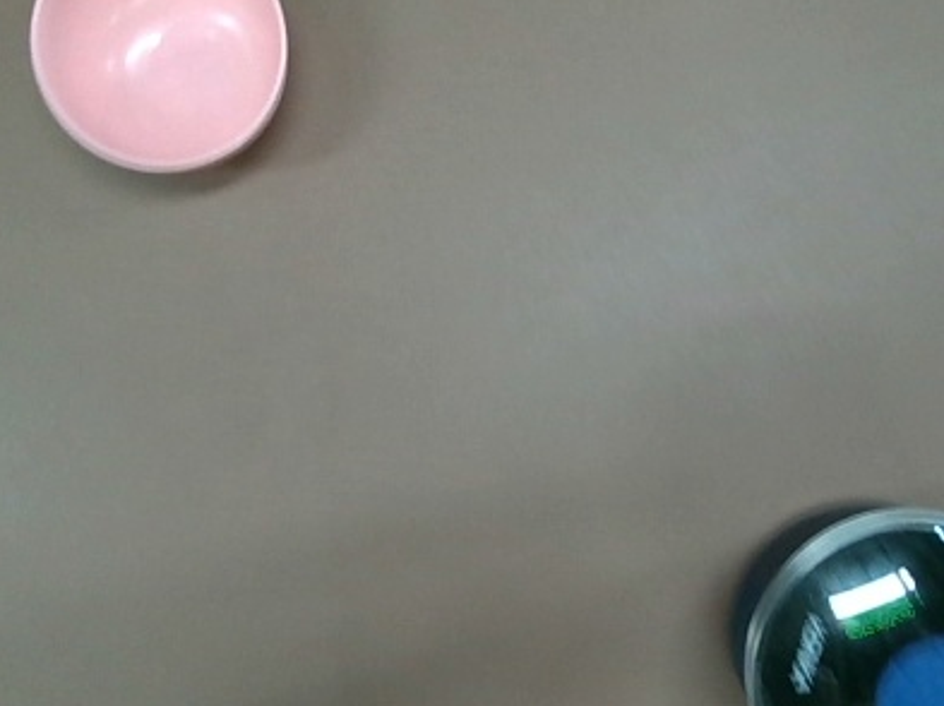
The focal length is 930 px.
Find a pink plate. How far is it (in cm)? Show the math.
Pixel: (154, 22)
Edges: (32, 43), (284, 43)
Size in the image = 284 − 32 = 252 px
Actual size ≈ 13.6 cm
Distance from the camera = focal length × actual size / size in the image = 930 × 13.6 / 252 = 50.2 cm
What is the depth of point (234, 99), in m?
0.554
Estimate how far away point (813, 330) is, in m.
0.572
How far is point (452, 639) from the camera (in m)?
0.579
